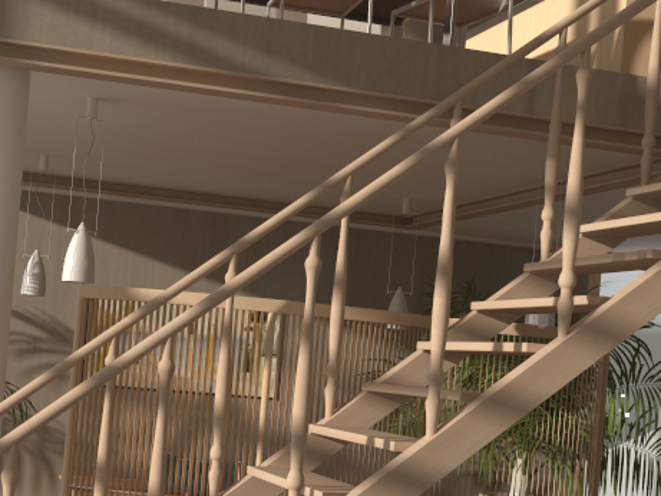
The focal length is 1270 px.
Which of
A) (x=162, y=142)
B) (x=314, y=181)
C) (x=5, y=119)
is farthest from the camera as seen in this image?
(x=314, y=181)

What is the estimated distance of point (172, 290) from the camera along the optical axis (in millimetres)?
4571

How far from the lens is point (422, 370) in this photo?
16.0 ft

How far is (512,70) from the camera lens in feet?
17.2

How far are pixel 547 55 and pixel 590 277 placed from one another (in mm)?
2412

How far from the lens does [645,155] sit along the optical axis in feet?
17.3

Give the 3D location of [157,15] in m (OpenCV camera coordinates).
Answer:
(-0.64, -0.86, 4.76)

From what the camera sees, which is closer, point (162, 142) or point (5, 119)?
point (5, 119)

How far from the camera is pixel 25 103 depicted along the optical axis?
15.5ft

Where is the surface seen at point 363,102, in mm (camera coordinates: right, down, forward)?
(124, -564, 5061)

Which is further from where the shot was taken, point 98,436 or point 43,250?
point 43,250

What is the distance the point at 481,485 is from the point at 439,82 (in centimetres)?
445

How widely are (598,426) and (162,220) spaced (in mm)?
3748

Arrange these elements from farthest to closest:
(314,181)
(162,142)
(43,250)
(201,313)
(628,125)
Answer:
(43,250), (314,181), (162,142), (628,125), (201,313)

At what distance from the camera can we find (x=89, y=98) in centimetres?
548

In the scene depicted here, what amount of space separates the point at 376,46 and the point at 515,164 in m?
1.59

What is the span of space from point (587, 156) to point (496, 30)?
210 centimetres

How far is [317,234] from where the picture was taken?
3.79m

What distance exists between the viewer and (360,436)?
415 cm

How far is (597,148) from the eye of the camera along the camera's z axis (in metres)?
5.44

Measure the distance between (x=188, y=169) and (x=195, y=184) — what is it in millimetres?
563

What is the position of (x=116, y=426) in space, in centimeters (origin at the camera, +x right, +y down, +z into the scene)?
(-82, 68, 478)
